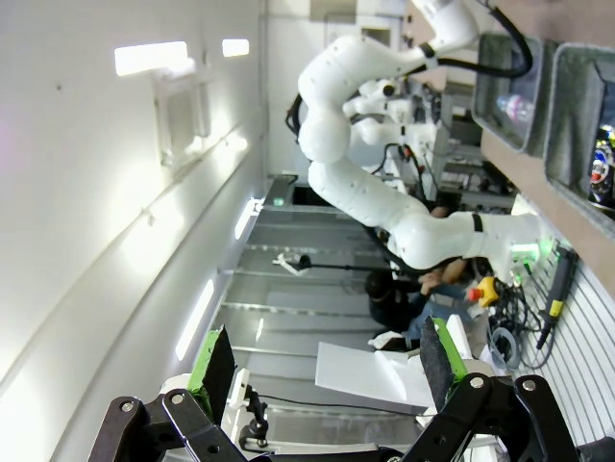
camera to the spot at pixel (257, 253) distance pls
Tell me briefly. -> 4.73 metres or so.
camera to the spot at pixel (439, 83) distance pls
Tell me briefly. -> 1.63 metres or so.
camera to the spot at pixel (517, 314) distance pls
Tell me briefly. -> 0.85 metres or so.
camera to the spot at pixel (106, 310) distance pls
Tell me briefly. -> 1.94 metres or so.
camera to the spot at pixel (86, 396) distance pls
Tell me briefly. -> 1.69 metres or so.
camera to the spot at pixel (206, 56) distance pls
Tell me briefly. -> 3.20 metres or so.
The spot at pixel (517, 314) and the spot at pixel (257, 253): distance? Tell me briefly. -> 4.08 metres
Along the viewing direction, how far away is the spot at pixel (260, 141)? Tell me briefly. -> Looks like 5.62 metres.
